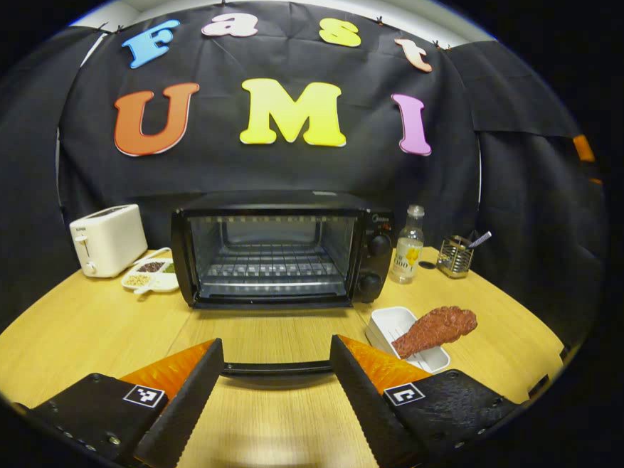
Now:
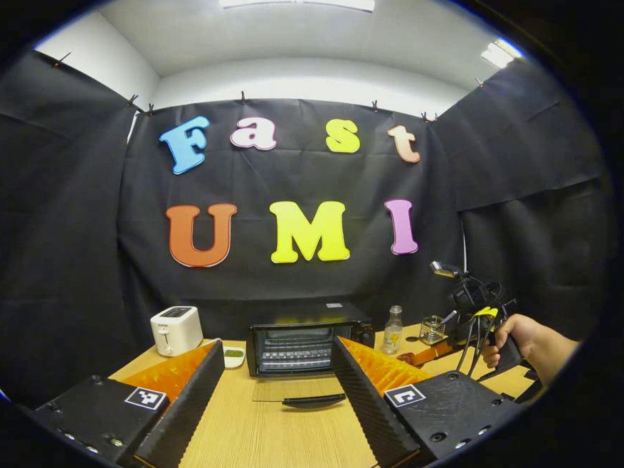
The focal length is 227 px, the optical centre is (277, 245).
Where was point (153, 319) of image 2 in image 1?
[73, 223]
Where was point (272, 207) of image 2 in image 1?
[246, 83]
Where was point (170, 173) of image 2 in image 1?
[126, 69]
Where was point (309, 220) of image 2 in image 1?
[294, 98]
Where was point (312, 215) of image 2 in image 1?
[298, 93]
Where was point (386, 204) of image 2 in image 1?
[394, 97]
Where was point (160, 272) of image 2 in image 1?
[102, 169]
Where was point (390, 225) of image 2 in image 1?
[398, 119]
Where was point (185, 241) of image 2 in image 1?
[132, 128]
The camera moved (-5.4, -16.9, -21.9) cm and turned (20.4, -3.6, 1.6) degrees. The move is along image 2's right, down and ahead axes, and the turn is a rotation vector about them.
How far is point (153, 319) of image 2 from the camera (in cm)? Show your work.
Match in image 1: (73, 223)
Lens distortion: too large to triangulate
Depth by eye ≈ 60.6 cm
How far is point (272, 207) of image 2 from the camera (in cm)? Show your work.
Match in image 1: (246, 83)
Lens distortion: too large to triangulate
Depth by eye ≈ 93.8 cm
